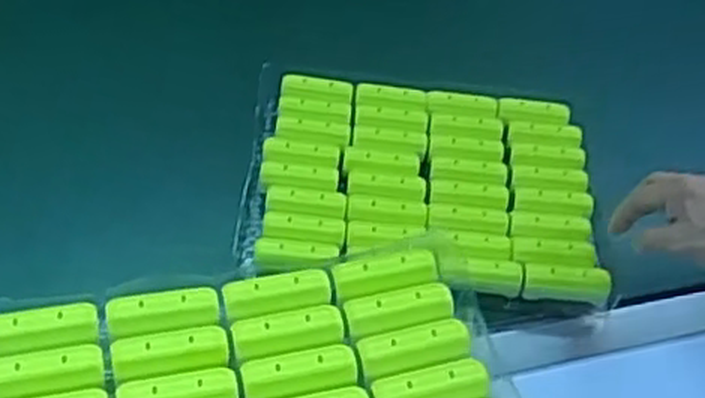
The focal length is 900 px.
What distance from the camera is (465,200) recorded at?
0.88 meters

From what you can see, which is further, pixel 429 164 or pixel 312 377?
pixel 429 164

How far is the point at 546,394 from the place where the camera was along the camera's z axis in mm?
789

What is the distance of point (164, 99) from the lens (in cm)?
144.8

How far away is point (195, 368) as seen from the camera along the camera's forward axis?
0.58 m

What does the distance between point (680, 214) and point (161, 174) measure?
3.496ft

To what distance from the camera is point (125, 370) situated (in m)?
0.58

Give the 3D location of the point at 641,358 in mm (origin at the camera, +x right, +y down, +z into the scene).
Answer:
(257, 141, 829)

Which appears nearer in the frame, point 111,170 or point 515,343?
point 515,343

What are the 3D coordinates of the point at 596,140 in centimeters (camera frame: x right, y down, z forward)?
(25.4, -6.2, 95.4)

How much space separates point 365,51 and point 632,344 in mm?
721

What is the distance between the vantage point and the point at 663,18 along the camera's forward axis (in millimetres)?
1489

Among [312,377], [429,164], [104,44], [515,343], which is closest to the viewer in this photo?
[312,377]

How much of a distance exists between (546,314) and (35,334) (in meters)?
0.46

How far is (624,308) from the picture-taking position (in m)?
0.85

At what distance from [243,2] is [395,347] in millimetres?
788

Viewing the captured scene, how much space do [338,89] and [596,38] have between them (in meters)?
0.68

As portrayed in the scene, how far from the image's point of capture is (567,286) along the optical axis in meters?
0.83

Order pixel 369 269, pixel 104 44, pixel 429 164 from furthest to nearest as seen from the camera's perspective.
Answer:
pixel 104 44, pixel 429 164, pixel 369 269

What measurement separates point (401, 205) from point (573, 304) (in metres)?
0.18

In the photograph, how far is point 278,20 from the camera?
133.1cm

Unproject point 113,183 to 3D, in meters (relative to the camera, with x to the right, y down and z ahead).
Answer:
(-0.425, -0.027, 1.575)

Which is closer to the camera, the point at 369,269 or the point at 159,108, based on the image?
the point at 369,269
